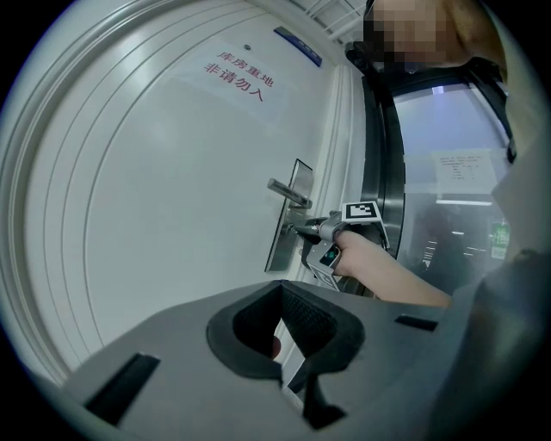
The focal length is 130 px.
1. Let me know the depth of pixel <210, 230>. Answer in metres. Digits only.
0.255
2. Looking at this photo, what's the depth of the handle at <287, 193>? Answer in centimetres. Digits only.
28.3
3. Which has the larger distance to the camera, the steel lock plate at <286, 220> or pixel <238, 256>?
steel lock plate at <286, 220>
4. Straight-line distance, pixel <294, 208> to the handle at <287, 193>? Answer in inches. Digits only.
3.3
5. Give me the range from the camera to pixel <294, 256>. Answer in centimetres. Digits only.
37.2
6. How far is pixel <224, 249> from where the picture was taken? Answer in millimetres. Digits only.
272
